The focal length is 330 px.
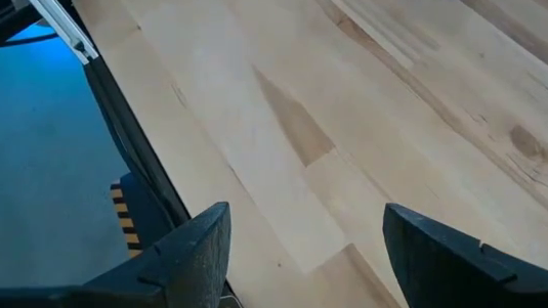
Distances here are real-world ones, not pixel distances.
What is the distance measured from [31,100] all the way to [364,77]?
361 mm

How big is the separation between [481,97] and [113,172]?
0.336 metres

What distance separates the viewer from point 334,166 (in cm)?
27.4

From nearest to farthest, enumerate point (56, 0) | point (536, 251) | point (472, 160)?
point (536, 251) < point (472, 160) < point (56, 0)

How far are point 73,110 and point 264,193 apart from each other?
23.8 centimetres

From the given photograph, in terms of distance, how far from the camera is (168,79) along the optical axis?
1.113 ft

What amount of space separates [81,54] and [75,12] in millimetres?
81

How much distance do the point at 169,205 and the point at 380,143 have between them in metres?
0.186

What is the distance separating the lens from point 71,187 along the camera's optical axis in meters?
0.330

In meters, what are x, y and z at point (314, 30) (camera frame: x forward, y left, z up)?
(0.328, -0.040, 0.122)

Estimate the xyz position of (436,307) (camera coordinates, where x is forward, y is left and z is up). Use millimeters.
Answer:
(76, -38, -36)

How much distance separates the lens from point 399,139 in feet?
0.892

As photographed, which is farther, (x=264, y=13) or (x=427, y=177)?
(x=264, y=13)

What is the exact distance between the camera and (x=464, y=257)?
0.068m

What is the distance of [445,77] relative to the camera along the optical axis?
0.285 m

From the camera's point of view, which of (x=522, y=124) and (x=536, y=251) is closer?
(x=536, y=251)

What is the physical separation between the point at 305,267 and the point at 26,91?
1.209 feet

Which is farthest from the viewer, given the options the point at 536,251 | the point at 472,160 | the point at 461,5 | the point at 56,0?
the point at 56,0

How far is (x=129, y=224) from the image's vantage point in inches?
11.50

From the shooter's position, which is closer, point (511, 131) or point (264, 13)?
point (511, 131)

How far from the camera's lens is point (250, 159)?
29.0cm

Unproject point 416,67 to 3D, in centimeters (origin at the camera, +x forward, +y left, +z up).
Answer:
(29.3, -12.6, 7.7)

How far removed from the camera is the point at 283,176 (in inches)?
10.98
